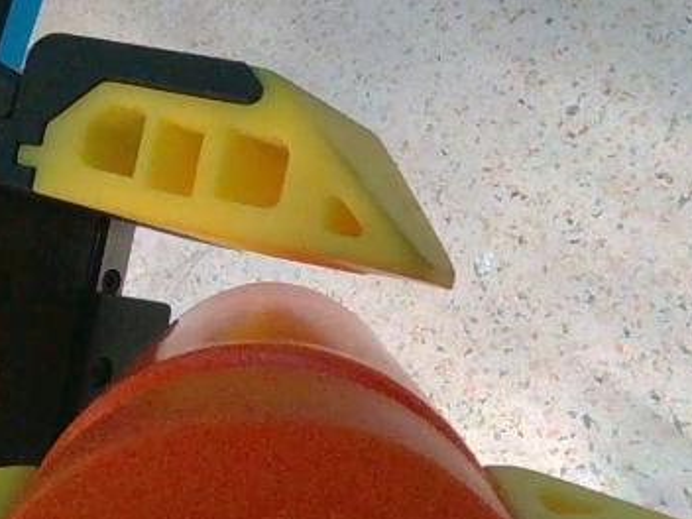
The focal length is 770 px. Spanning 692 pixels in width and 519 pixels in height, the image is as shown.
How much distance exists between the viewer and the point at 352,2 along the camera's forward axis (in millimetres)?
385

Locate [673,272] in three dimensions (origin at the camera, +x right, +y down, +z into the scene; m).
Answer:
(0.113, 0.004, 0.285)

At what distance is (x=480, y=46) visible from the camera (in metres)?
0.337

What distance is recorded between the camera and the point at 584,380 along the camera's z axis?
0.302 m

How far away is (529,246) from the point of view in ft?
1.046

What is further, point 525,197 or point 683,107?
point 525,197

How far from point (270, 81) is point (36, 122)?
1.52 inches

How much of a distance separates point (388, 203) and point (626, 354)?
8.28 inches

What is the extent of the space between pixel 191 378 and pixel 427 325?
0.282 m

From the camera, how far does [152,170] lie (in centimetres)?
11.2

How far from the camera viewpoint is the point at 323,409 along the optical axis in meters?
0.064

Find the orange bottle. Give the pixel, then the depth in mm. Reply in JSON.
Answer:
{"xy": [266, 516], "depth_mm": 58}

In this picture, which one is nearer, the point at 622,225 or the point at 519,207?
the point at 622,225

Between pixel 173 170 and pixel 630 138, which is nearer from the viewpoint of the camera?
pixel 173 170

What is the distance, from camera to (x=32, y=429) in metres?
0.148

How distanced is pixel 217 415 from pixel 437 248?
0.199ft

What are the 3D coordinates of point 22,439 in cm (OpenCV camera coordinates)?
(-6.4, 3.6, 14.6)

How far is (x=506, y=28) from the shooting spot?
1.082ft
